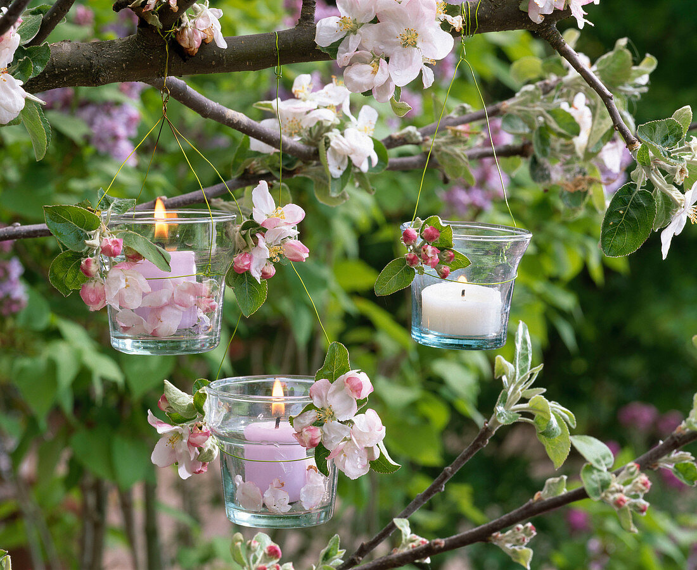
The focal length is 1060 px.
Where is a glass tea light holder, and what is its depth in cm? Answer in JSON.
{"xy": [267, 452], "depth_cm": 54.3}
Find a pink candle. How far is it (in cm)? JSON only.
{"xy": [274, 454], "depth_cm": 54.3}
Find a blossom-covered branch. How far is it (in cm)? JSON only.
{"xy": [590, 81], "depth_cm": 53.3}
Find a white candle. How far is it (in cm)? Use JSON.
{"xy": [461, 309], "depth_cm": 56.7}
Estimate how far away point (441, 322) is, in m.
0.571
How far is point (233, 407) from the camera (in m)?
0.538
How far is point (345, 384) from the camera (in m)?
0.500
